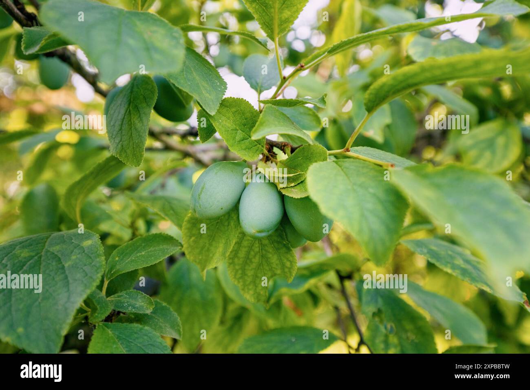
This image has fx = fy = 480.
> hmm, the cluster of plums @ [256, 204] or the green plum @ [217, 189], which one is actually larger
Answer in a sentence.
Comparing the cluster of plums @ [256, 204] with the green plum @ [217, 189] by longest dimension, the larger is the cluster of plums.
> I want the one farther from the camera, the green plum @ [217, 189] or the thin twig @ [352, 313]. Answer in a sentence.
Of the green plum @ [217, 189] and the thin twig @ [352, 313], the one sitting further away is the thin twig.
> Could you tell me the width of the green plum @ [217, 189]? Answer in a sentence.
To fit around the green plum @ [217, 189], the fingers should spread 1.0 inches.
